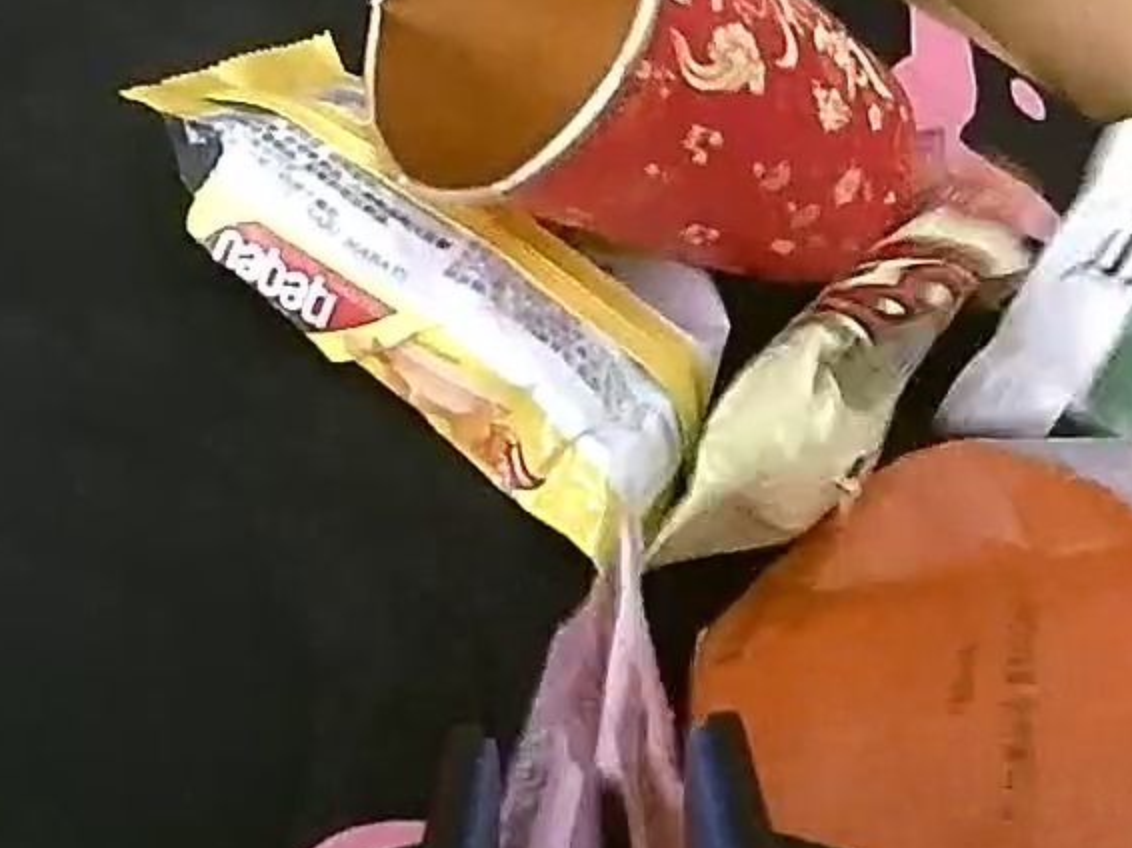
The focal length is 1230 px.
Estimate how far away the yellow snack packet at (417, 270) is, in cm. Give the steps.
Physical span ≈ 3.3 cm
Endpoints: (342, 363), (468, 208)
Span in the image = sqrt((468 - 342)^2 + (363 - 208)^2) = 200 px
Distance from the camera = focal length * physical span / span in the image = 1230 * 3.3 / 200 = 20.3 cm
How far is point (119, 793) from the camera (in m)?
0.138
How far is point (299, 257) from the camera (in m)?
0.187
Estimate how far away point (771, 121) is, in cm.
18.6
